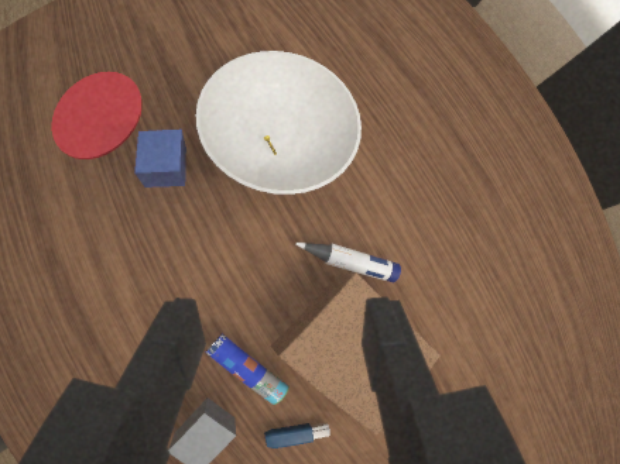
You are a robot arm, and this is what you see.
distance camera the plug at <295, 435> I'd estimate 9.3in.
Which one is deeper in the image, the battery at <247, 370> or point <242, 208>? Point <242, 208> is more distant.
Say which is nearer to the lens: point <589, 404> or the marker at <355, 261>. Should be the marker at <355, 261>.
